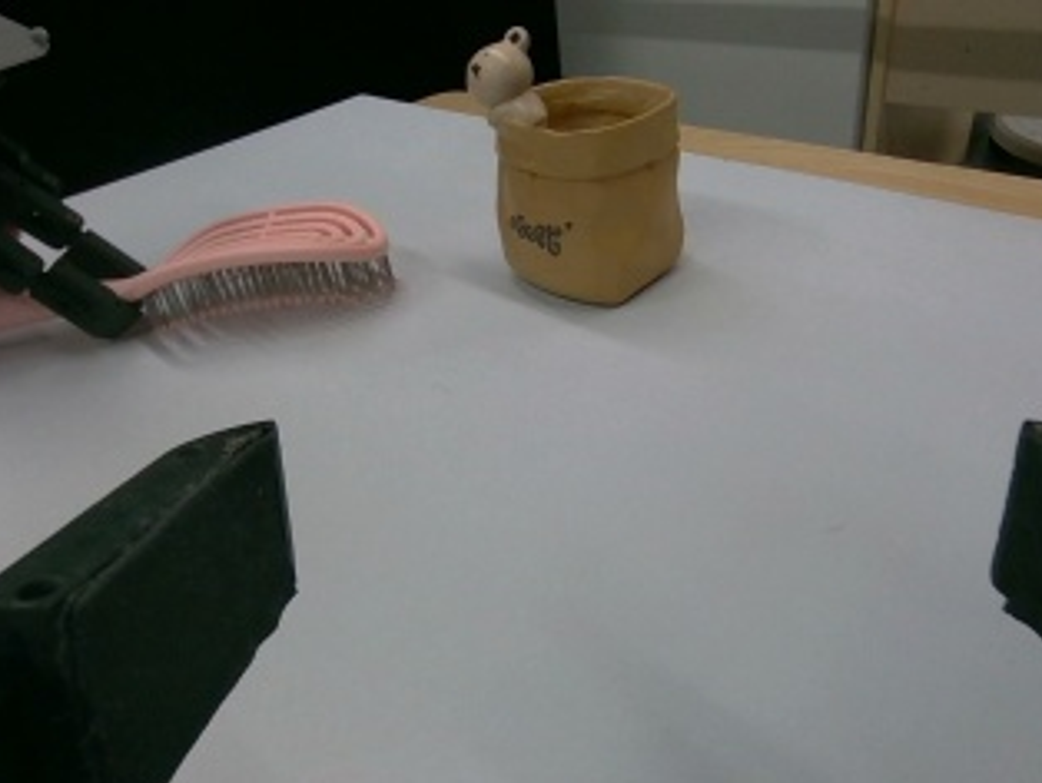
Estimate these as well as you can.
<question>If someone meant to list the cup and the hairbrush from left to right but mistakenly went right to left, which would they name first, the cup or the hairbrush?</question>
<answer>The cup</answer>
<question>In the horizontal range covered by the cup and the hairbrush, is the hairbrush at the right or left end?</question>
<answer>Left</answer>
